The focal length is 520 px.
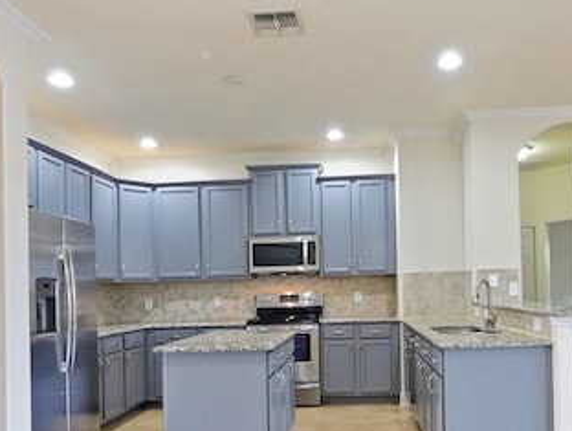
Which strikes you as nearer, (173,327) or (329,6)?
(329,6)

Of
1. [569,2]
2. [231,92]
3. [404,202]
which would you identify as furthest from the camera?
[404,202]

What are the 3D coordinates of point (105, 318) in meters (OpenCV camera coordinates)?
(-2.05, 1.23, 6.22)

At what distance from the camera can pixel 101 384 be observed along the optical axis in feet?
15.8

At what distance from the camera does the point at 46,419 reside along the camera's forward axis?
3491mm

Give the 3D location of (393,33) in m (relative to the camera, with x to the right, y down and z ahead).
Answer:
(0.72, -1.14, 3.53)

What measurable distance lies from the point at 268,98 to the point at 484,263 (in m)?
2.45

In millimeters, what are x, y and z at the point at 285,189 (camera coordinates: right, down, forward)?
(25, -254, 6167)

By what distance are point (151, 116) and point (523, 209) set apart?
575 centimetres

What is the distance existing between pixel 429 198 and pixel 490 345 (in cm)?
274

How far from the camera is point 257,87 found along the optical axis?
14.6ft

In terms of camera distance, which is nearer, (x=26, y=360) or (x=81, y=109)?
(x=26, y=360)

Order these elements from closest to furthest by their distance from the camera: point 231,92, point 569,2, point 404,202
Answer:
point 569,2, point 231,92, point 404,202

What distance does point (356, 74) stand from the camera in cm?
418

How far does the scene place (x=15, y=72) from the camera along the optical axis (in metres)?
3.46

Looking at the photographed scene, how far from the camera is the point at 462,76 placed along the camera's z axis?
4153 mm

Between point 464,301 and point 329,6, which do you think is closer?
point 329,6

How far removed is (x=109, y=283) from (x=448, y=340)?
4.50 metres

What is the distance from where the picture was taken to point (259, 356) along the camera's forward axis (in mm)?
3219

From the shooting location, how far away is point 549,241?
300 inches

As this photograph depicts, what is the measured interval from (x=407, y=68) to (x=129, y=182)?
3.52 m

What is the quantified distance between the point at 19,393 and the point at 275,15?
270cm

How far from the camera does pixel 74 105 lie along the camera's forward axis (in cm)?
498
